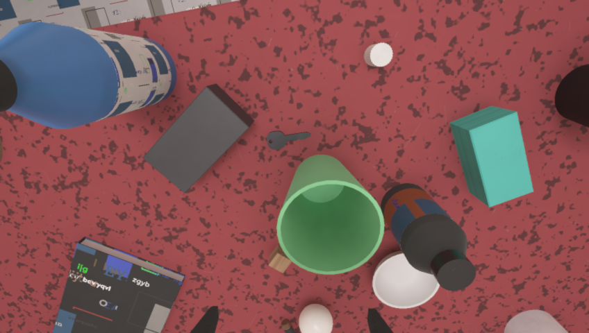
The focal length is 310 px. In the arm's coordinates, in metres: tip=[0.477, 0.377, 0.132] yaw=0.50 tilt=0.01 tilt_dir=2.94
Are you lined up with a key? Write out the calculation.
Key: at (283, 139)
Spot straight below the gripper: (295, 194)
Error right in the picture ≈ -0.014 m
Error up in the picture ≈ 0.022 m
Picture right, in the arm's axes = (cos(yaw), sin(yaw)) = (cos(0.50), sin(0.50)) = (0.878, 0.479)
Picture up, in the arm's axes = (-sin(yaw), cos(yaw)) = (-0.479, 0.878)
Move = error right × picture right + error up × picture up = -0.014 × (0.878, 0.479) + 0.022 × (-0.479, 0.878) = (-0.023, 0.013) m
Goal = tip + move = (0.477, 0.377) + (-0.023, 0.013) = (0.454, 0.390) m
Distance to move = √((-0.023)² + 0.013²) = 0.026 m
Lined up (within 0.02 m)? 0.026 ≥ 0.02, so no
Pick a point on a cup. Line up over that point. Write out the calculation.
Cup: at (328, 218)
Spot straight below the gripper: (295, 194)
Error right in the picture ≈ 0.035 m
Error up in the picture ≈ -0.055 m
Picture right, in the arm's axes = (cos(yaw), sin(yaw)) = (cos(0.50), sin(0.50)) = (0.878, 0.479)
Picture up, in the arm's axes = (-sin(yaw), cos(yaw)) = (-0.479, 0.878)
Move = error right × picture right + error up × picture up = 0.035 × (0.878, 0.479) + (-0.055) × (-0.479, 0.878) = (0.057, -0.032) m
Goal = tip + move = (0.477, 0.377) + (0.057, -0.032) = (0.534, 0.345) m
Distance to move = √(0.057² + (-0.032)²) = 0.065 m
Lined up before moving (within 0.02 m)? 0.065 ≥ 0.02, so no
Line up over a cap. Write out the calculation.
Cap: at (378, 55)
Spot straight below the gripper: (295, 194)
Error right in the picture ≈ 0.072 m
Error up in the picture ≈ 0.107 m
Picture right, in the arm's axes = (cos(yaw), sin(yaw)) = (cos(0.50), sin(0.50)) = (0.878, 0.479)
Picture up, in the arm's axes = (-sin(yaw), cos(yaw)) = (-0.479, 0.878)
Move = error right × picture right + error up × picture up = 0.072 × (0.878, 0.479) + 0.107 × (-0.479, 0.878) = (0.012, 0.128) m
Goal = tip + move = (0.477, 0.377) + (0.012, 0.128) = (0.489, 0.505) m
Distance to move = √(0.012² + 0.128²) = 0.129 m
Lined up before moving (within 0.02 m)? 0.129 ≥ 0.02, so no
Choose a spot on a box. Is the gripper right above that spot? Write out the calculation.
Box: at (198, 137)
Spot straight below the gripper: (295, 194)
Error right in the picture ≈ -0.094 m
Error up in the picture ≈ 0.030 m
Picture right, in the arm's axes = (cos(yaw), sin(yaw)) = (cos(0.50), sin(0.50)) = (0.878, 0.479)
Picture up, in the arm's axes = (-sin(yaw), cos(yaw)) = (-0.479, 0.878)
Move = error right × picture right + error up × picture up = -0.094 × (0.878, 0.479) + 0.030 × (-0.479, 0.878) = (-0.097, -0.019) m
Goal = tip + move = (0.477, 0.377) + (-0.097, -0.019) = (0.380, 0.358) m
Distance to move = √((-0.097)² + (-0.019)²) = 0.099 m
Lined up (within 0.02 m)? 0.099 ≥ 0.02, so no
